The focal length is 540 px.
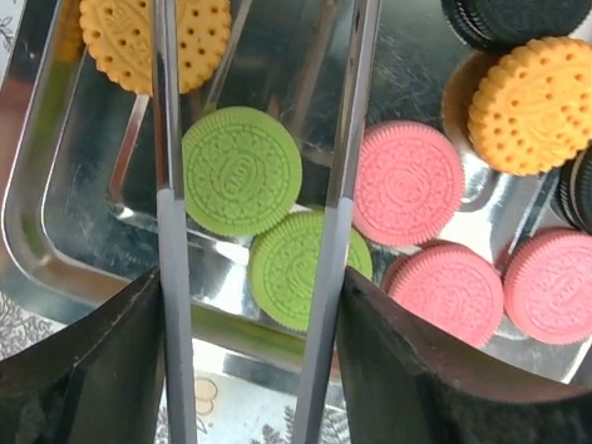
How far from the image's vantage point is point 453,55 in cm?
19.6

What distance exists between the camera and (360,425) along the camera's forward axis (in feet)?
0.360

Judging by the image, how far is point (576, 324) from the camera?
21.7 cm

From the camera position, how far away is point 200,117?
7.41 inches

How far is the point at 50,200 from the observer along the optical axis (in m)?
0.190

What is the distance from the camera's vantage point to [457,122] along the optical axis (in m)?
0.200

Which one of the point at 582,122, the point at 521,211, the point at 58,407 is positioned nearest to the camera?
the point at 58,407

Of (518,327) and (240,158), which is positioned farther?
(518,327)

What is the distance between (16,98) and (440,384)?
0.164 metres

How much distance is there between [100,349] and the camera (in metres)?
0.085

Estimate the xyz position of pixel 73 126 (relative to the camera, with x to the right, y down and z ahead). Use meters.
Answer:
(-0.079, -0.034, 0.185)

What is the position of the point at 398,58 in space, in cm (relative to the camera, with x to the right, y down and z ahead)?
(3.6, -5.8, 19.4)

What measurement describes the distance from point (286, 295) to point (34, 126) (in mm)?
106

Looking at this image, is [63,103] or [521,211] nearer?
[63,103]

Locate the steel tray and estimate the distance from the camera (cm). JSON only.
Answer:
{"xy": [31, 231], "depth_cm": 19.1}

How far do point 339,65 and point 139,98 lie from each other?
0.071 m

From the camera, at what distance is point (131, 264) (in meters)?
0.199

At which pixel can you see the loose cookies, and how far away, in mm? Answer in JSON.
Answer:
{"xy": [538, 103], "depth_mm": 182}

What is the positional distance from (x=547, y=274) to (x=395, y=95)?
0.288 feet

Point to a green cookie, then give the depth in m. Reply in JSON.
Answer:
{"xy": [242, 169], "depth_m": 0.185}
